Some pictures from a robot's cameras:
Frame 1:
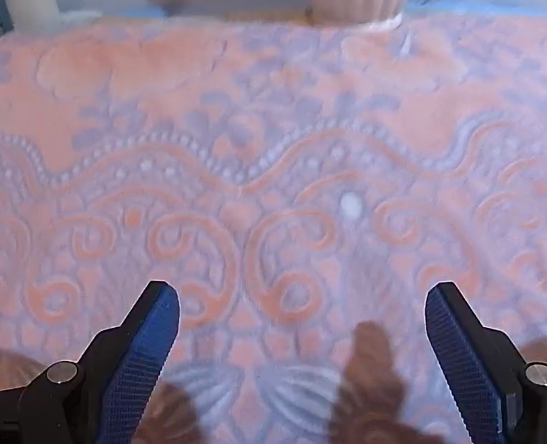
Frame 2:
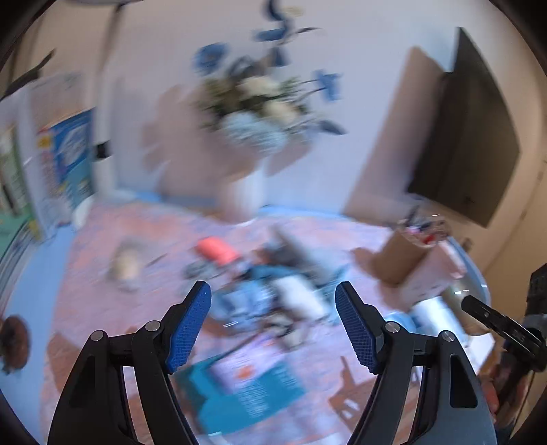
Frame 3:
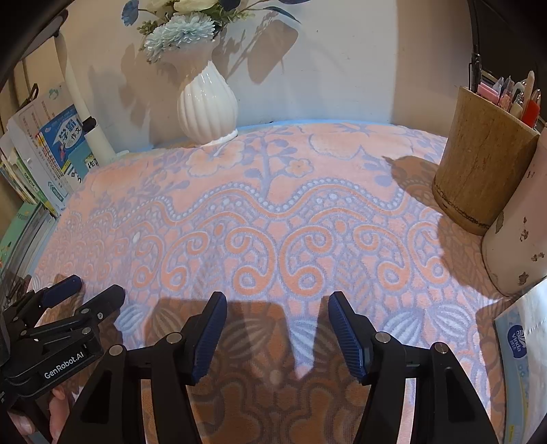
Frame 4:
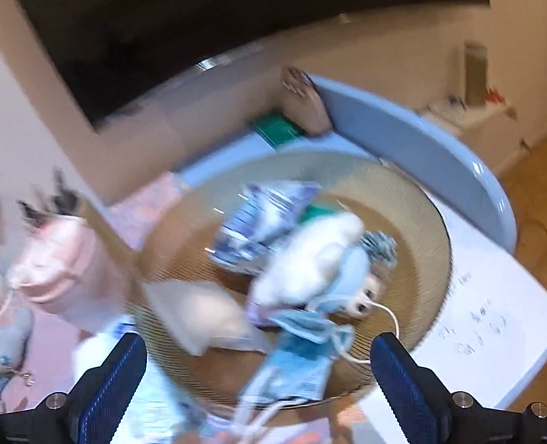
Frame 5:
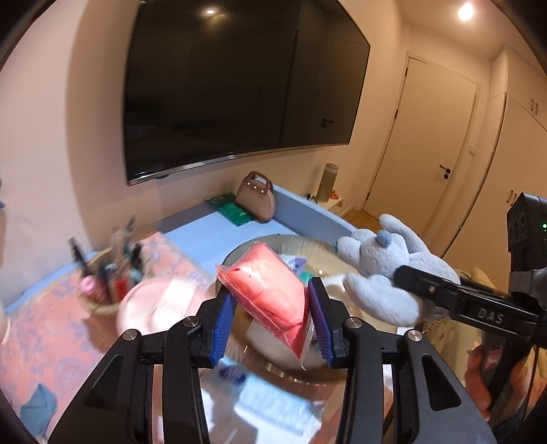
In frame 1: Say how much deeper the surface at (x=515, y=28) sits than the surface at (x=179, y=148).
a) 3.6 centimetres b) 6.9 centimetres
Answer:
b) 6.9 centimetres
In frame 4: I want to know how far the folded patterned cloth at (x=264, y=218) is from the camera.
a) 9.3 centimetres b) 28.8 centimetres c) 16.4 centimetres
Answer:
b) 28.8 centimetres
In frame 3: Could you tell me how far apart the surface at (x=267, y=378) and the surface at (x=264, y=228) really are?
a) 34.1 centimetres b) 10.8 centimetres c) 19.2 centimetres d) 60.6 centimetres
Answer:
b) 10.8 centimetres
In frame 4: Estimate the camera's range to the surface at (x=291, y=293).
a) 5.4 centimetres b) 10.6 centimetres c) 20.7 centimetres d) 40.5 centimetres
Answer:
c) 20.7 centimetres
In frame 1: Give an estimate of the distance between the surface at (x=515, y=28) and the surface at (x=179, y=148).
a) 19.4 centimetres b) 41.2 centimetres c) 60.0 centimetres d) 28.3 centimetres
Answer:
d) 28.3 centimetres
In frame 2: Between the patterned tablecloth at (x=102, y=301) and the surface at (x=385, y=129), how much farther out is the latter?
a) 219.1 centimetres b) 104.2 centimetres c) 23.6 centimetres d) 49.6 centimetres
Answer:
c) 23.6 centimetres
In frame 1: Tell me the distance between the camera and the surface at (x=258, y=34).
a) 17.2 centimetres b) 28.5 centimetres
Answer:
b) 28.5 centimetres
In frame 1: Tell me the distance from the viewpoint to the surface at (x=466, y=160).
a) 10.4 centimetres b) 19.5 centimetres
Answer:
b) 19.5 centimetres
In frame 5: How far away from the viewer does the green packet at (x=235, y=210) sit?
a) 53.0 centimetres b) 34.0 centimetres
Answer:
a) 53.0 centimetres
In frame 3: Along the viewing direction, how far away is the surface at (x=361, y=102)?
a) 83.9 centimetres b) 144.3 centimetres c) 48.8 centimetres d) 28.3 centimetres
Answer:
d) 28.3 centimetres
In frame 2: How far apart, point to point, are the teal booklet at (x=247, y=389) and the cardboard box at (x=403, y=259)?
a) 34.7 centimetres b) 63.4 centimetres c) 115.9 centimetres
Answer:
a) 34.7 centimetres
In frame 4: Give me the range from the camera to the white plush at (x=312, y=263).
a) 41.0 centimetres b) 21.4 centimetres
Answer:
b) 21.4 centimetres
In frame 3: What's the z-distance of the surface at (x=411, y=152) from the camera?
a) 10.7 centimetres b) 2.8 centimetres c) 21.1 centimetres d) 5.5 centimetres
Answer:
c) 21.1 centimetres
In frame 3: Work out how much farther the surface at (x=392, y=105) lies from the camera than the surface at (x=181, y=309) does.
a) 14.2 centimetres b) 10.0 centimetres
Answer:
a) 14.2 centimetres
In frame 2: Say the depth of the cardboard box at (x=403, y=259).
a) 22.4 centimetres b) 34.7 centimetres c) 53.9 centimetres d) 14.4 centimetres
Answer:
b) 34.7 centimetres
